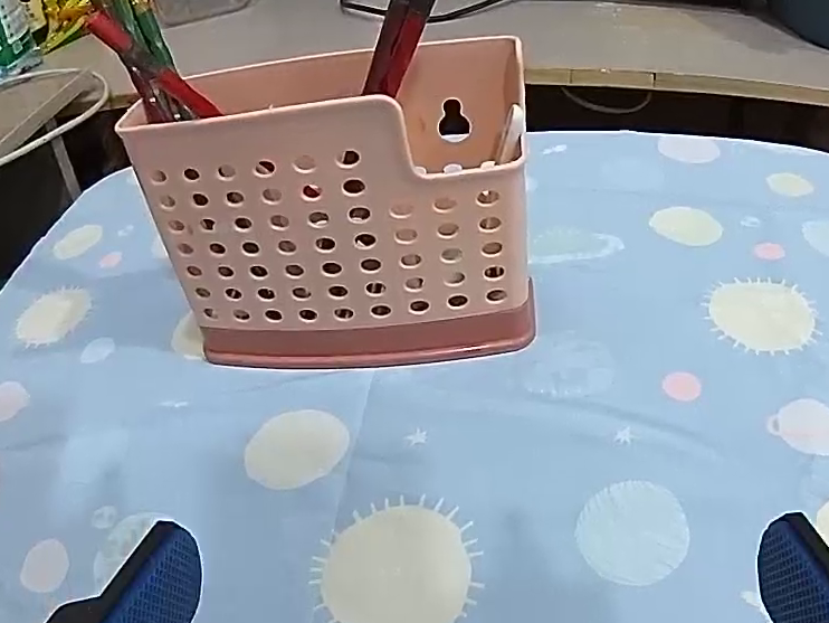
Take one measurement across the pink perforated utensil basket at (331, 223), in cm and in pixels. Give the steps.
Physical span ≈ 16.0 cm
Edge pixels: (316, 55), (349, 366)
Span in pixels = √((349 − 316)² + (366 − 55)²) = 313 px
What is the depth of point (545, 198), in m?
0.464
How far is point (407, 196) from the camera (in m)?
0.295
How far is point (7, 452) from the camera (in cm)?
32.4
